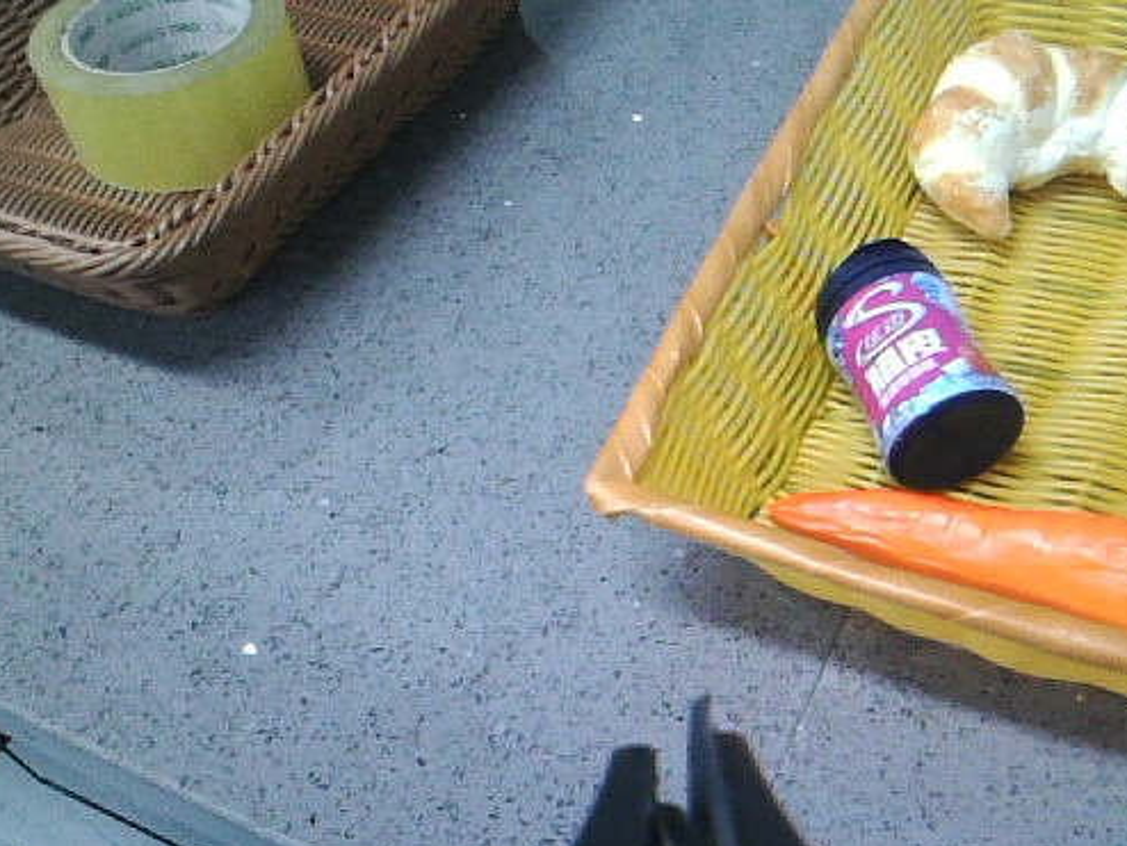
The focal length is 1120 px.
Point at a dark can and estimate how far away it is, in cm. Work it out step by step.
Position in the image: (945, 416)
Opposite edges: (844, 260), (978, 472)
Size in the image = √((978 − 844)² + (472 − 260)²) = 251 px
True size ≈ 8.7 cm
Distance from the camera = focal length × true size / size in the image = 1120 × 8.7 / 251 = 38.8 cm
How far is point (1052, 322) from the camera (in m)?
0.438
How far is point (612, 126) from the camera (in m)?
0.543
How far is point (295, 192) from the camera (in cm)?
46.3
